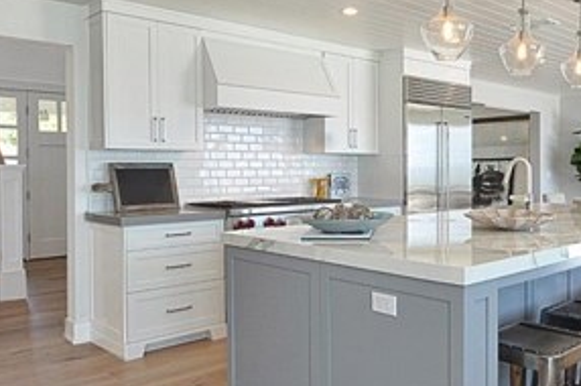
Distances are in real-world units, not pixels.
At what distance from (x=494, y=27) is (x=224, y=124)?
2.33m

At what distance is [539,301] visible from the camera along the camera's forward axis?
281cm

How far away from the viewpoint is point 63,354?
167 inches

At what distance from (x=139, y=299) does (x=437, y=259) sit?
2.65 metres

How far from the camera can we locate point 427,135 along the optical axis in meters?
5.79

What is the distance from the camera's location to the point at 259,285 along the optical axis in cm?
271

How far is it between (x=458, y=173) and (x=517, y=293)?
3.56 metres

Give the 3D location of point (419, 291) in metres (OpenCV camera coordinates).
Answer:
(0.43, 0.32, 1.97)

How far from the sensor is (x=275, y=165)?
17.8ft

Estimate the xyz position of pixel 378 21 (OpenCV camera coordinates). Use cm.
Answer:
(70, -133, 452)

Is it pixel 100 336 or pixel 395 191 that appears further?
pixel 395 191

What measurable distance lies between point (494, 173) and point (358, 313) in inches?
312

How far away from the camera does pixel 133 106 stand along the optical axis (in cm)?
431

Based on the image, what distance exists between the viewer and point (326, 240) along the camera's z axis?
8.13 ft

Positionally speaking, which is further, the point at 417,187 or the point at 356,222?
the point at 417,187

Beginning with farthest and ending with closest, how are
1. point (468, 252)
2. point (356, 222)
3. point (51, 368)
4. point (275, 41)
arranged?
point (275, 41)
point (51, 368)
point (356, 222)
point (468, 252)

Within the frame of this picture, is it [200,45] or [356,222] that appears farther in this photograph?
[200,45]

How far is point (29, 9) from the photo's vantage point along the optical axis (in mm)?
4156

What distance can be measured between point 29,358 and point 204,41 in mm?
2451

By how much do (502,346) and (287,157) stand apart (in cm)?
363

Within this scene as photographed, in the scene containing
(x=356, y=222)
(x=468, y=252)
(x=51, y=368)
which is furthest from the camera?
(x=51, y=368)

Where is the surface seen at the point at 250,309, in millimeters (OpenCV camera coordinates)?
(-158, 517, 2784)

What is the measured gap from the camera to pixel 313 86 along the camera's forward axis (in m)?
5.07
